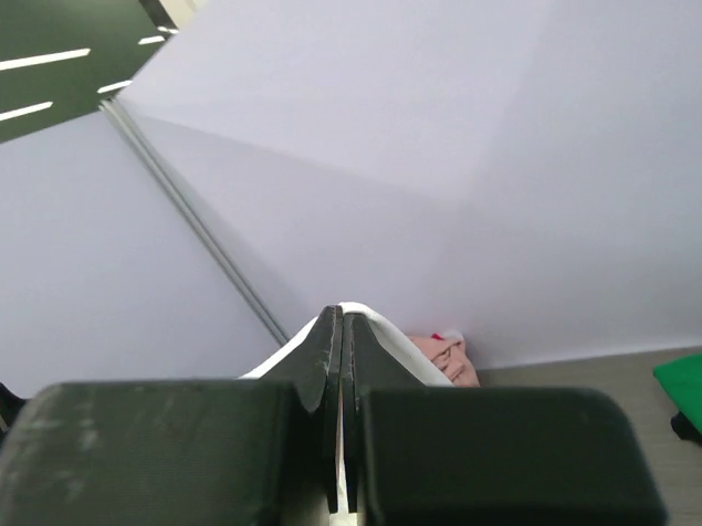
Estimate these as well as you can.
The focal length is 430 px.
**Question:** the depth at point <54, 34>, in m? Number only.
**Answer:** 2.762

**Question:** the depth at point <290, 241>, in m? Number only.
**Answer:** 1.027

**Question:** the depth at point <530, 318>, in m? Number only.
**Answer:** 0.870

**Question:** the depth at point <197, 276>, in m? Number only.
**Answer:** 1.077

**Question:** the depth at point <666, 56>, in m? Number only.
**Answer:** 0.562

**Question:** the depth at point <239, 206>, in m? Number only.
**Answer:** 1.032

